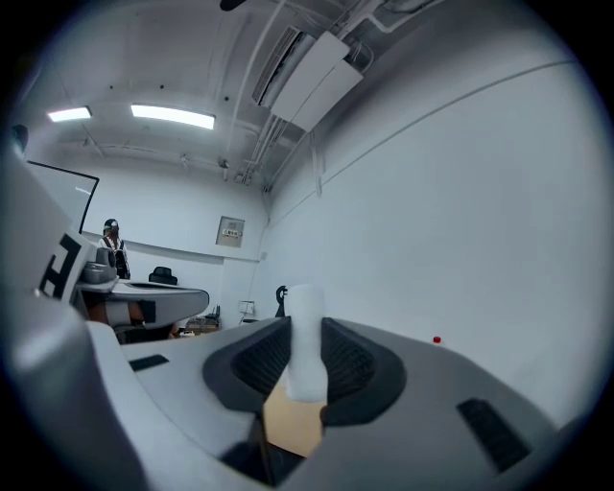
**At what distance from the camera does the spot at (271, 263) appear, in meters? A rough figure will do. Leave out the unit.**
2.62

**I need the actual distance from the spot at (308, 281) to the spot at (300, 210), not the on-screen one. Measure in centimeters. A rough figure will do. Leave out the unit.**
100

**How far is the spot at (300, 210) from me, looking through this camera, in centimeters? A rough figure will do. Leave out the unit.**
200

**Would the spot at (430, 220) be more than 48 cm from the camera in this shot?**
Yes.

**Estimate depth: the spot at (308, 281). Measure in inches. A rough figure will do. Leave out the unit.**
60

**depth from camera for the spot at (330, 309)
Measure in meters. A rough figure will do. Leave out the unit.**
1.18

